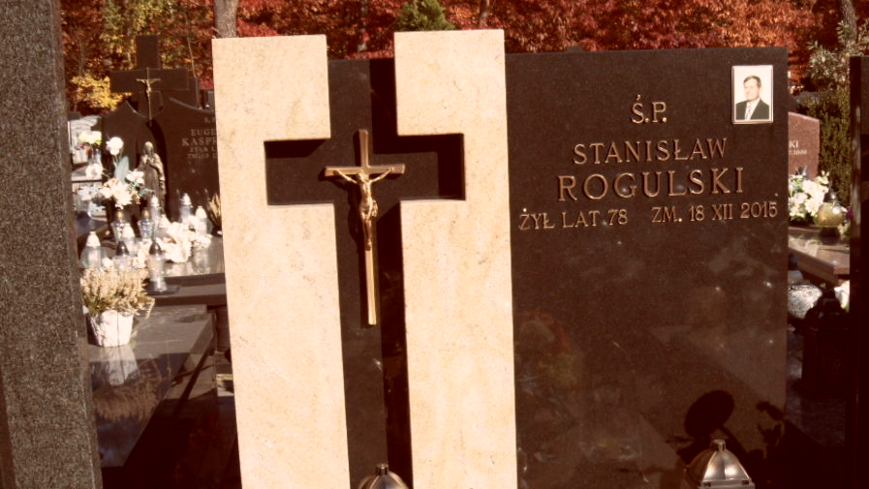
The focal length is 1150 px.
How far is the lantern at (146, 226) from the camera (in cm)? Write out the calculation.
Edges: (144, 209), (147, 240)
True size: about 18.2 cm
Apparent size = sqrt((147 - 144)^2 + (240 - 209)^2) = 31 px
Depth = focal length * true size / apparent size = 1150 * 18.2 / 31 = 675.2 cm
